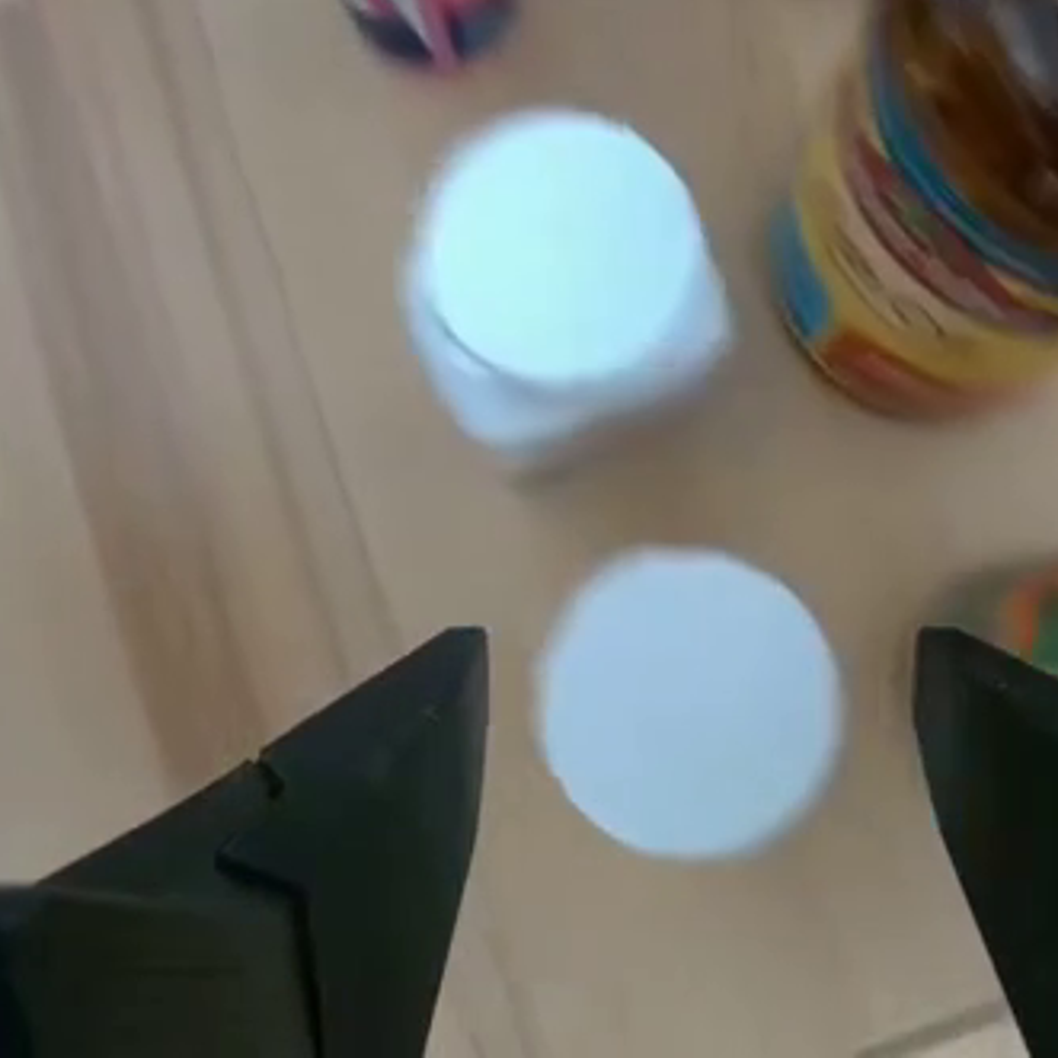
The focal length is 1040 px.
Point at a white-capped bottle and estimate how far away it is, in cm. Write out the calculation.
Position in the image: (685, 701)
Opposite edges: (688, 551), (688, 861)
Size in pixels = 861 - 551 = 310 px
Actual size ≈ 4.7 cm
Distance = focal length × actual size / size in pixels = 1040 × 4.7 / 310 = 15.8 cm
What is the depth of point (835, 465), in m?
0.23
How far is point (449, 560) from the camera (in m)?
0.22
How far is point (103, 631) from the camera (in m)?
0.27
